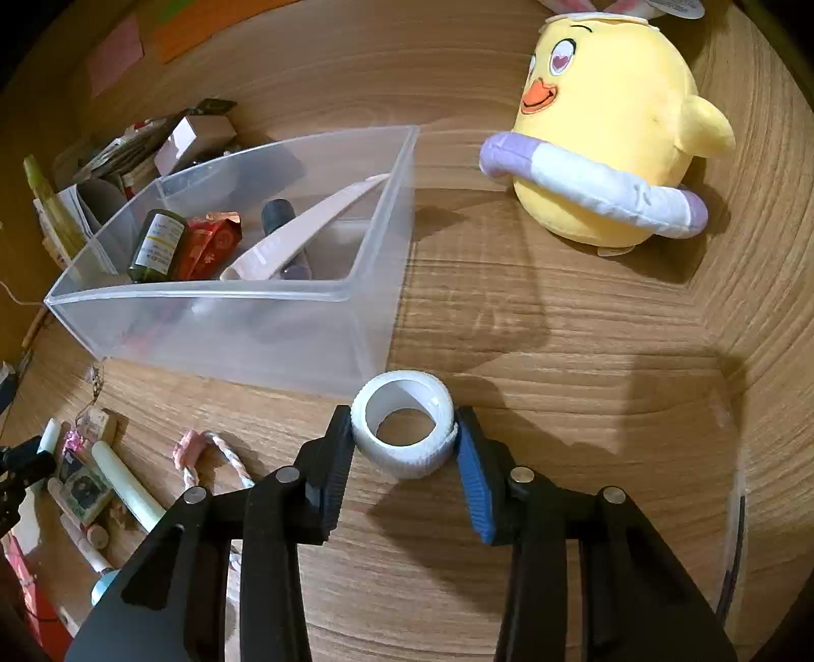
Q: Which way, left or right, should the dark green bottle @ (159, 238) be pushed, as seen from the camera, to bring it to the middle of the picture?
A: right
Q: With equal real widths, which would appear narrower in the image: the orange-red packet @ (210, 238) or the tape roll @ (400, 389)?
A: the orange-red packet
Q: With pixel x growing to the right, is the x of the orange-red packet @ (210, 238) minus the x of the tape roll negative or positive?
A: negative
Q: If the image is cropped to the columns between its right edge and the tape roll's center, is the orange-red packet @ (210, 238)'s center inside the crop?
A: no
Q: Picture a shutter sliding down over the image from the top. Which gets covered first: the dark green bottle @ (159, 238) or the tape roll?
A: the dark green bottle
